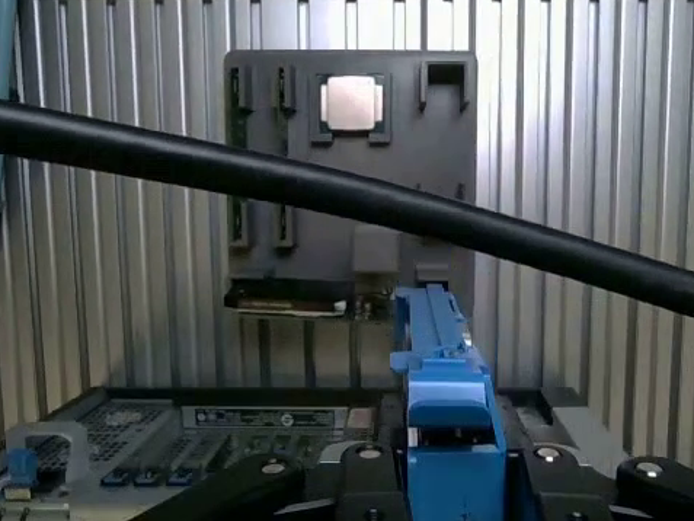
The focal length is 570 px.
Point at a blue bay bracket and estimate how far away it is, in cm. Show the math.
Position in the image: (454, 425)
Edge pixels: (409, 431), (499, 419)
Size in the image = √((499 - 409)² + (431 - 419)²) = 91 px
Actual size ≈ 1.9 cm
Depth = focal length · actual size / size in the image = 570 · 1.9 / 91 = 11.9 cm
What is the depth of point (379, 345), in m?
0.498
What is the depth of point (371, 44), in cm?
46.8
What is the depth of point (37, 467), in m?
0.369
